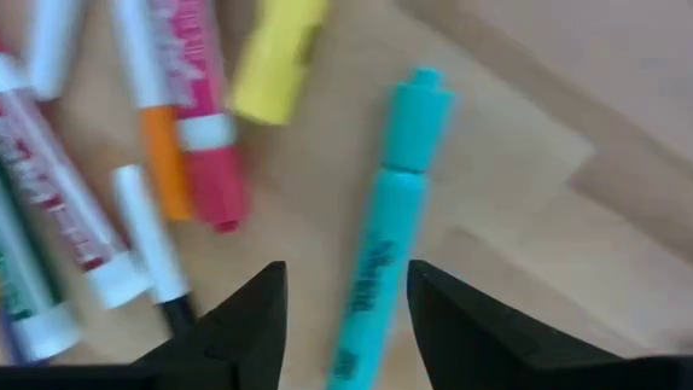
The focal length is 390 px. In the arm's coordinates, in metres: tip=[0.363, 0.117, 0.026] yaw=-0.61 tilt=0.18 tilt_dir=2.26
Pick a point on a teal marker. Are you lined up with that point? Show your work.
Teal marker: at (383, 287)
Where the gripper would land: (359, 255)
Offset right in the image: about 0.009 m
Offset up in the image: about -0.011 m
Image right, in the arm's axes = (cos(yaw), sin(yaw)) = (cos(-0.61), sin(-0.61)) = (0.820, -0.573)
Image up, in the arm's axes = (-sin(yaw), cos(yaw)) = (0.573, 0.820)
Move = offset right * image right + offset up * image up = 0.009 * (0.820, -0.573) + (-0.011) * (0.573, 0.820) = (0.001, -0.014) m
New position = tip + move = (0.363, 0.117) + (0.001, -0.014) = (0.364, 0.103) m
Length of the move = sqrt(0.001^2 + (-0.014)^2) = 0.014 m
Lined up (within 0.02 m)? 0.014 < 0.02, so yes
